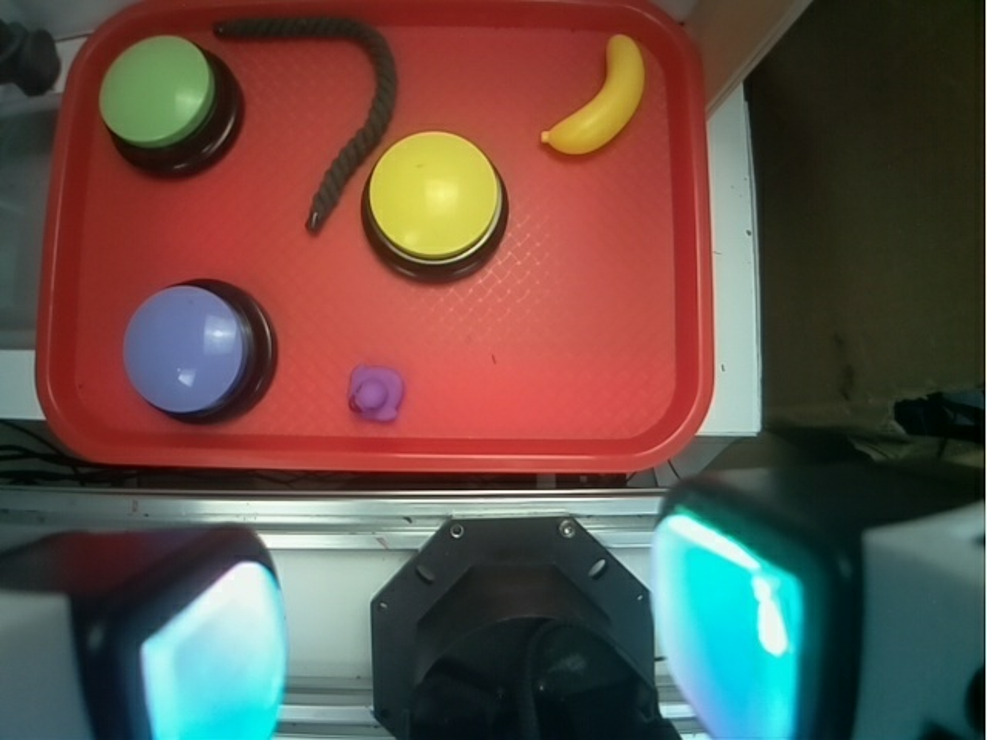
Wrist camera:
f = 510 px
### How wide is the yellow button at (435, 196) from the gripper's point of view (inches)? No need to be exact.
About 3 in across.

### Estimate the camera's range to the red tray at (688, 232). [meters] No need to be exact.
I'd estimate 0.32 m.

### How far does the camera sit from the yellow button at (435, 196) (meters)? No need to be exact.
Looks like 0.28 m.

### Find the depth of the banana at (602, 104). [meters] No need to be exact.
The camera is 0.31 m from the banana at (602, 104).

